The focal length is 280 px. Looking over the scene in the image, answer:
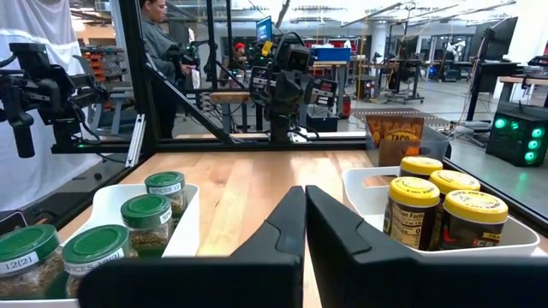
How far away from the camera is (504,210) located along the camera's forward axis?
247 mm

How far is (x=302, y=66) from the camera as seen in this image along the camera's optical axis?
595mm

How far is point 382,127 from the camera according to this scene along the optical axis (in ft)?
1.935

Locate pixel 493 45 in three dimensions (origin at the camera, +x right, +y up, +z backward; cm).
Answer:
(295.4, 145.5, -371.0)

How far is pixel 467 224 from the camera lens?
0.834 feet

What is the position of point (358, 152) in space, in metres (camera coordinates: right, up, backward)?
(0.224, 0.003, -0.743)

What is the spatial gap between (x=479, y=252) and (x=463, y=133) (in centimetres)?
474.3

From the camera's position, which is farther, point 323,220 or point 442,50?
point 442,50

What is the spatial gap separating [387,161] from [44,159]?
330.3 centimetres

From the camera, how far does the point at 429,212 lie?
0.283m

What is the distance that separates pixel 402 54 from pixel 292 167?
4572mm

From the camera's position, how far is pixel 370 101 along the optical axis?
15.035 feet

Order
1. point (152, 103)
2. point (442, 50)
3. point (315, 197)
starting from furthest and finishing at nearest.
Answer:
1. point (442, 50)
2. point (152, 103)
3. point (315, 197)

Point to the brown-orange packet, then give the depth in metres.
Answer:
[400, 131], 0.571 metres

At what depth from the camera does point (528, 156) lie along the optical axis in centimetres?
318.4

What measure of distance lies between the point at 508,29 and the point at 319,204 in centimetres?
492.5

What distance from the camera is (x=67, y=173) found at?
309.2cm

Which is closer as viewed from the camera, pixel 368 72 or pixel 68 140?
pixel 68 140
